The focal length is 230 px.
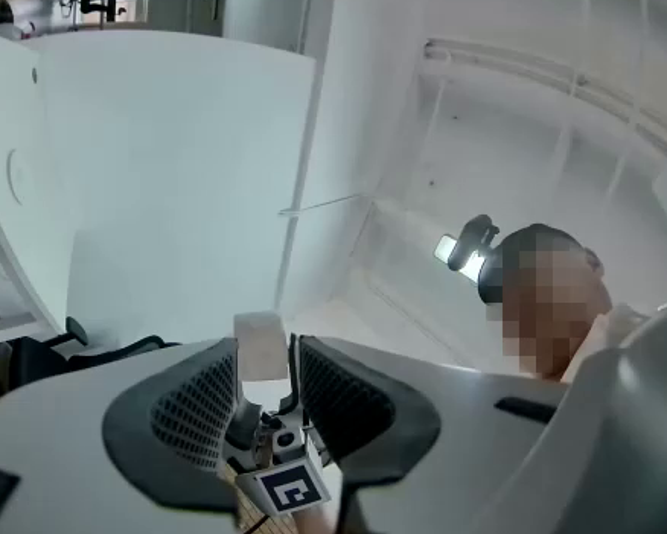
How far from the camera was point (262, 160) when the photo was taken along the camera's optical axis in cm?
131.3

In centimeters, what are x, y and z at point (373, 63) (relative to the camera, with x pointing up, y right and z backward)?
(154.0, 40.8, -139.3)

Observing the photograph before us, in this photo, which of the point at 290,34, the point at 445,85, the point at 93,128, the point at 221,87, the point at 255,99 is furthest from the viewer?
the point at 290,34

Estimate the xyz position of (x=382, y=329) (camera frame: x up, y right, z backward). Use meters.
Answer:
(-0.816, 0.653, -3.104)

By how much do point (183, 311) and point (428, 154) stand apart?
2.730 meters

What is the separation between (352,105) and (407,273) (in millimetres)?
1872

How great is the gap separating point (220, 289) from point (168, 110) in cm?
140.3

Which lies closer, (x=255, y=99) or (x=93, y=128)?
(x=93, y=128)

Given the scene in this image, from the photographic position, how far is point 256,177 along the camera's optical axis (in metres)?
1.360

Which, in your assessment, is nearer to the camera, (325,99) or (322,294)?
(325,99)

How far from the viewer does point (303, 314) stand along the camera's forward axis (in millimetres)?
2931

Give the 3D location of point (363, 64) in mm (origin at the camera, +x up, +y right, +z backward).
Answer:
(1468, 308, -1338)

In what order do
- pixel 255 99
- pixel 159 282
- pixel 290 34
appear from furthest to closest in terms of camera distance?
pixel 290 34 > pixel 159 282 > pixel 255 99

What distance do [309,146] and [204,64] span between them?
88.0 cm

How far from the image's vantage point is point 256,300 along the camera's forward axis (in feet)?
7.243

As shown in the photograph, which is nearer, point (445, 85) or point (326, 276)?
point (445, 85)

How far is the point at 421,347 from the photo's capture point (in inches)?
113.11

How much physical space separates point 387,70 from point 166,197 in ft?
6.532

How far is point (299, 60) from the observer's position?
104.1cm

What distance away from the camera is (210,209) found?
49.29 inches

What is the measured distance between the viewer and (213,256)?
149.8 cm

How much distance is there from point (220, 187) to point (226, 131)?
1.145ft

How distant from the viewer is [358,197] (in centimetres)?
227.7
